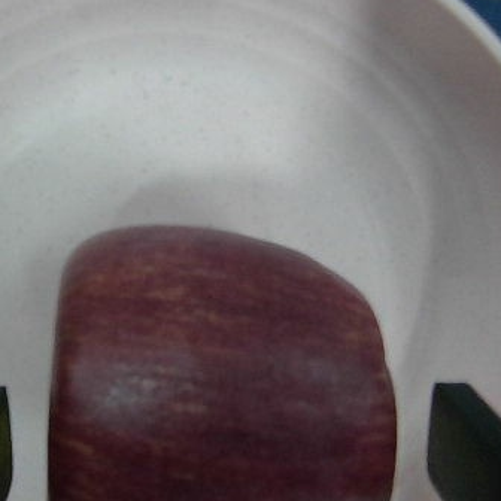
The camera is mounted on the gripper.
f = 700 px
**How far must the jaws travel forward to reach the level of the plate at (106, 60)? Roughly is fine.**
20 mm

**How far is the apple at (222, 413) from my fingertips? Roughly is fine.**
48 mm

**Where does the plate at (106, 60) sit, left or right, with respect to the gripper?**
left

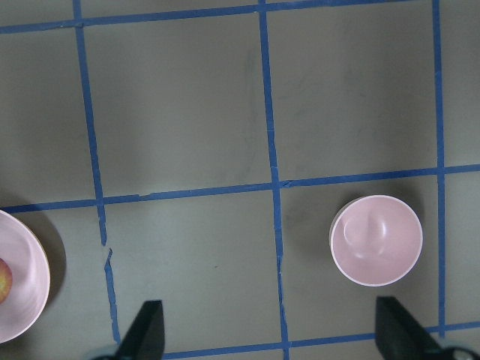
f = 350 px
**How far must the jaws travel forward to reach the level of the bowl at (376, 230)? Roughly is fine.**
337 mm

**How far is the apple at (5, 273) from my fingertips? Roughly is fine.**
448 mm

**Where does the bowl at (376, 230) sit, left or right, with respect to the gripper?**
right

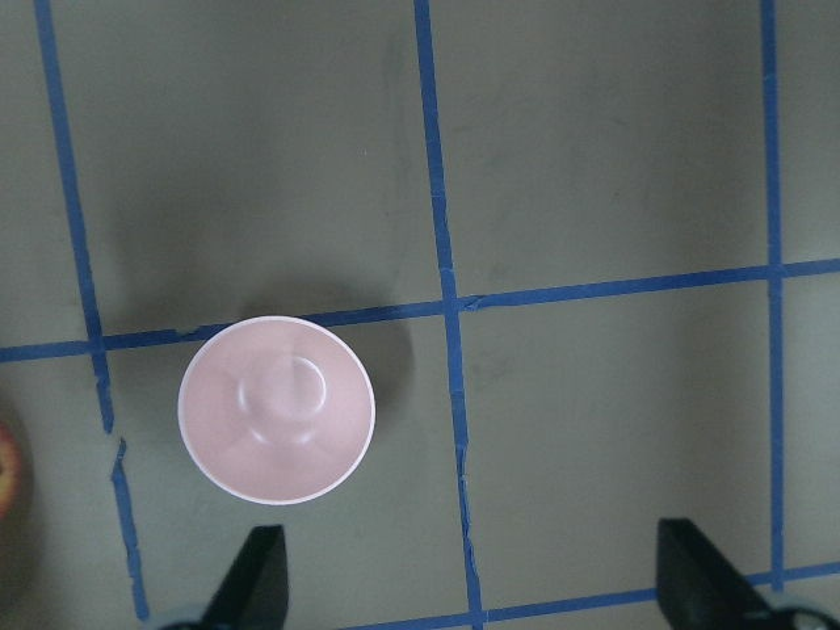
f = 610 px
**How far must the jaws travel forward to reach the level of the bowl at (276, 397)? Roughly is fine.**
260 mm

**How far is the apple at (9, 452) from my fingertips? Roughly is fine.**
401 mm

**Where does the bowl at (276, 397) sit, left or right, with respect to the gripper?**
left

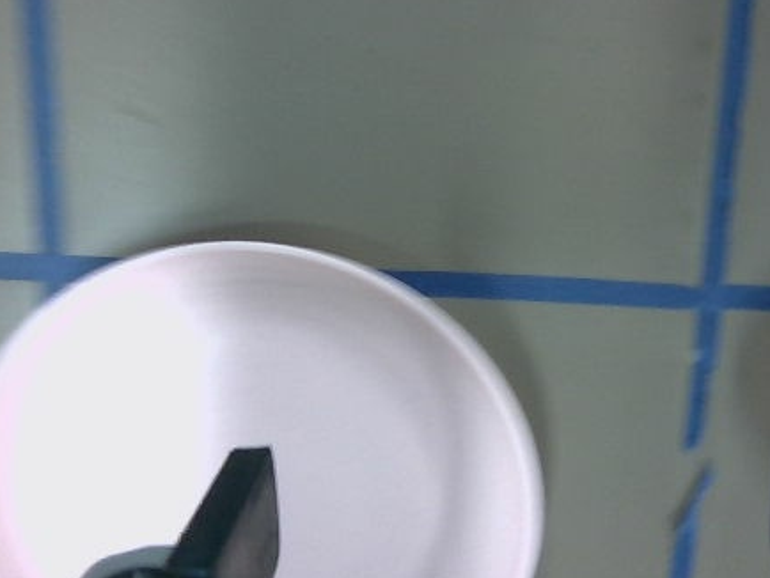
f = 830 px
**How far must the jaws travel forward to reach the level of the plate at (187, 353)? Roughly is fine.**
137 mm

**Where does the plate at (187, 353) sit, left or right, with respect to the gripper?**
left

